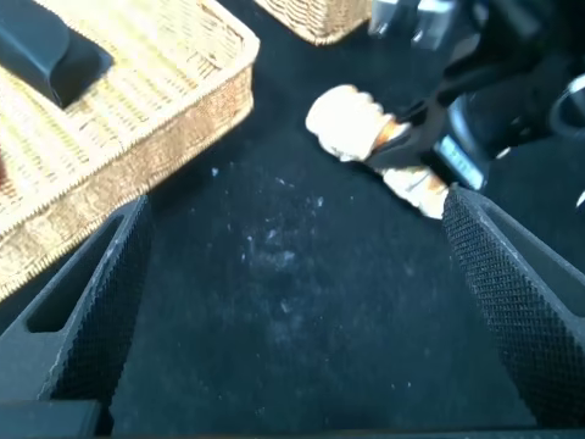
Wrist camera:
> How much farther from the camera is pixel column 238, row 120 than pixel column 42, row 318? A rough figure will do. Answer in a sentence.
That's about 28 cm.
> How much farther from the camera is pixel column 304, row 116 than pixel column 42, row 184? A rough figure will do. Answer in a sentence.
That's about 7 cm.
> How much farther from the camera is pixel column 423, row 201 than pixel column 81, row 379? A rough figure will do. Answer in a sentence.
That's about 25 cm.
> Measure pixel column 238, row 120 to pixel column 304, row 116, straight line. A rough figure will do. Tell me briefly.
Best guess: 6 cm.
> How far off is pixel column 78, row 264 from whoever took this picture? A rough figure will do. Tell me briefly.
Roughly 8 cm from the viewpoint.
